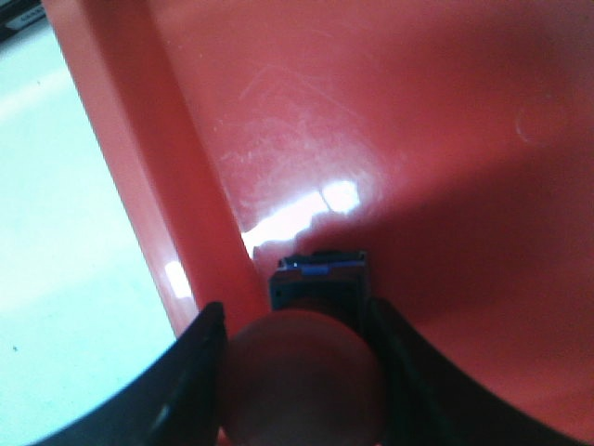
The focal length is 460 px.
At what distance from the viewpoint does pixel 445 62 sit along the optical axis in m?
0.15

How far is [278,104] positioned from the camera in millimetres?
167

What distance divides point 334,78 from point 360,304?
8.1 centimetres

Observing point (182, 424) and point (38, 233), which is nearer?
point (182, 424)

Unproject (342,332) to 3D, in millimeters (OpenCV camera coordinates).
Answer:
(10, 24, 93)

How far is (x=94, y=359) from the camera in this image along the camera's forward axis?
19.6 centimetres

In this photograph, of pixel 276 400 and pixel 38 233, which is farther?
pixel 38 233

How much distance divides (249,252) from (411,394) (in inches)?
4.12

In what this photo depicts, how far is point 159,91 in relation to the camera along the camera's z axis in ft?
0.54

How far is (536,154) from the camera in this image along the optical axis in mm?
152

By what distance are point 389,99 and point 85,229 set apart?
0.13 m

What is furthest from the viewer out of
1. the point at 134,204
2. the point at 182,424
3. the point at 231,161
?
the point at 231,161

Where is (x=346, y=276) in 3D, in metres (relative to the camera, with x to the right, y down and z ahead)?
(0.015, 0.019, 0.135)

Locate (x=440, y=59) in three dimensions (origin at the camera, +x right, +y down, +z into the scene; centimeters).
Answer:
(4.9, -5.1, 15.5)

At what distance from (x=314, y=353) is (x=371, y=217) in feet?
0.28

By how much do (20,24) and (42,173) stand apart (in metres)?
0.06

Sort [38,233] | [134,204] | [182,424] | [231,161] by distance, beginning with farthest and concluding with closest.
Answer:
[38,233] → [231,161] → [134,204] → [182,424]

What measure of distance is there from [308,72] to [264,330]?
0.10 metres

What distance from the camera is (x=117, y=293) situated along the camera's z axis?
190 millimetres

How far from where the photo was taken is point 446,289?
0.533 feet

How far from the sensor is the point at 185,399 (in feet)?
0.24

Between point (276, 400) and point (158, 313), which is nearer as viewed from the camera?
point (276, 400)

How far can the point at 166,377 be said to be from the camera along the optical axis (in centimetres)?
7.9
